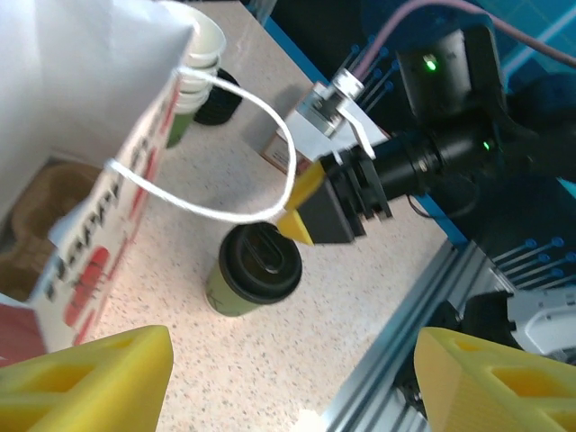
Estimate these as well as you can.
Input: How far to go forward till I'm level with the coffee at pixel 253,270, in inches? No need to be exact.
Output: 8 inches
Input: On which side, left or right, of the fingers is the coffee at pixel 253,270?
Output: left
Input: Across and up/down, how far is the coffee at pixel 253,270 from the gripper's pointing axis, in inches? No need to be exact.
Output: 1 inch to the left, 5 inches down
